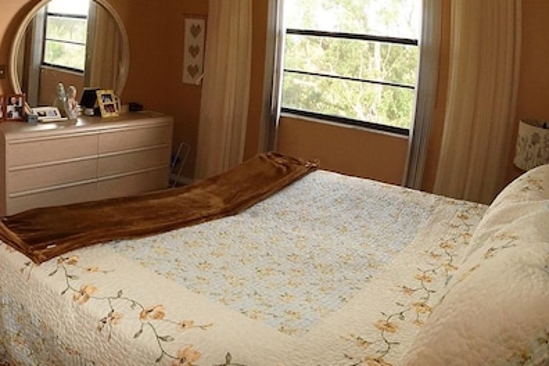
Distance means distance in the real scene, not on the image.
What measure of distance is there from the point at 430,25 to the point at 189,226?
2415mm

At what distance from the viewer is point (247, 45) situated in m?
5.01

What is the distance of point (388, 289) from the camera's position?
2134 millimetres

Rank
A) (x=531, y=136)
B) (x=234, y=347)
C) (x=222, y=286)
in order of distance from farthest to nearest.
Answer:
(x=531, y=136), (x=222, y=286), (x=234, y=347)

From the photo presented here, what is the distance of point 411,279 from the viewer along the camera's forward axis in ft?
7.32

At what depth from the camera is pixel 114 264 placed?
7.03 feet

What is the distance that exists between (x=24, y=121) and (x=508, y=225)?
363 centimetres

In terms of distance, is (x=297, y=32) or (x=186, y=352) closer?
(x=186, y=352)

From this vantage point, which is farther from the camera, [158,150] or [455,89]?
[158,150]

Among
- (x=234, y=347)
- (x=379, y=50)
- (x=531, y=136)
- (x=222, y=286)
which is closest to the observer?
(x=234, y=347)

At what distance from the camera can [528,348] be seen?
4.28ft

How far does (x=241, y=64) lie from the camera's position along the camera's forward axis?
199 inches

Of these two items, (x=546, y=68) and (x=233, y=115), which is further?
(x=233, y=115)

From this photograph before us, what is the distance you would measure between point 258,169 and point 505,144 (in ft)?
5.56

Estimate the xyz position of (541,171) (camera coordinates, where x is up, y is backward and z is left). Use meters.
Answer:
(0.05, -2.75, -1.13)

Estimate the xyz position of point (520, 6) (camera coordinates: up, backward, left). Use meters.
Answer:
(1.08, -3.97, -1.49)

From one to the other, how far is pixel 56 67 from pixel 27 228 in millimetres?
2789

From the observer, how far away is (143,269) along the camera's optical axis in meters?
2.13

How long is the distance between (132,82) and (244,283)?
3.75 metres

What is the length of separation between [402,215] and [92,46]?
10.4 ft

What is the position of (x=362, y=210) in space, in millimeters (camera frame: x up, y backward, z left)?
(-129, -3028, -416)

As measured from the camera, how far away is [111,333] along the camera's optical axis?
5.86ft

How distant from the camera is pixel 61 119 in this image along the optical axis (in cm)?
471
